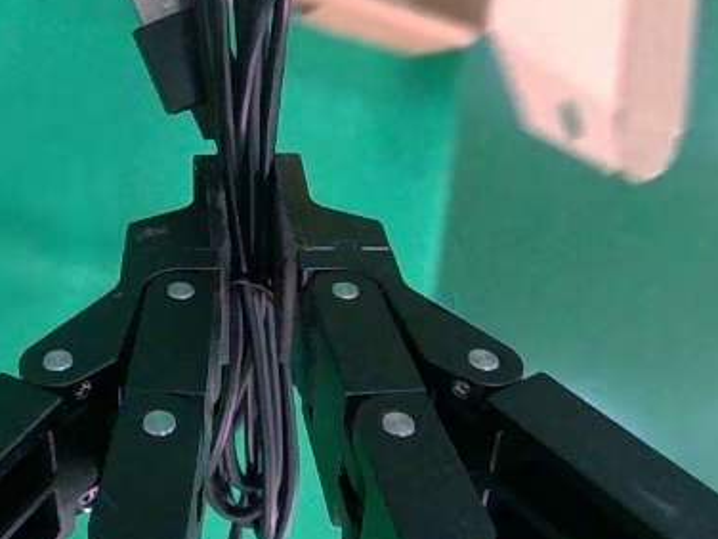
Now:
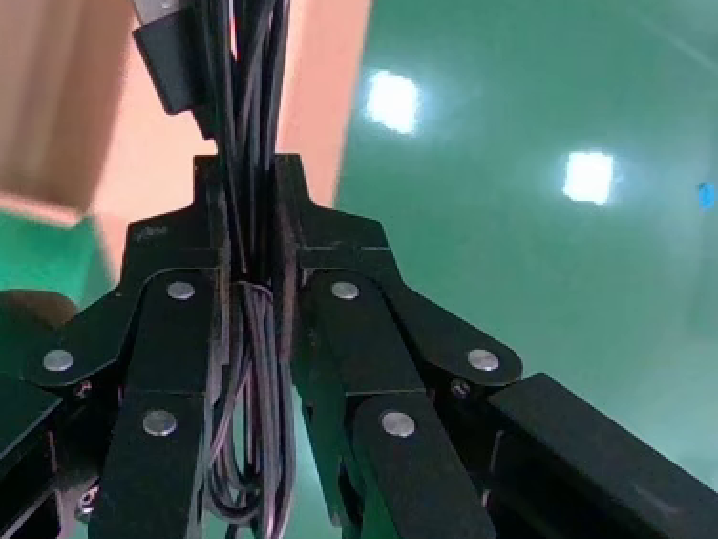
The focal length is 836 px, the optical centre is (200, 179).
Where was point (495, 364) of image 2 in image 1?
on the gripper
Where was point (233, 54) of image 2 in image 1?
moved
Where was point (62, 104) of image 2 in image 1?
out of view
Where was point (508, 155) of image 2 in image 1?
out of view
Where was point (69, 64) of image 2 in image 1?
out of view
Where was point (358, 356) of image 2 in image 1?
on the gripper
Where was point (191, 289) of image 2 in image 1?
on the gripper
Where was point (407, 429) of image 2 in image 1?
on the gripper
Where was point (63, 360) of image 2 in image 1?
on the gripper
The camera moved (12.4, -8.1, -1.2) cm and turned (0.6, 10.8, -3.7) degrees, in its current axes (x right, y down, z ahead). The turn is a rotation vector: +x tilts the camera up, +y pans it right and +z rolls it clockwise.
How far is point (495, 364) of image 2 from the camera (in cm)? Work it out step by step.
Match in image 1: it moves with the camera, so can't triangulate
Depth ≈ 10.0 cm
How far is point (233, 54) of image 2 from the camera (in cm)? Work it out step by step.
Match in image 1: it moved, so can't triangulate
Depth ≈ 14.5 cm
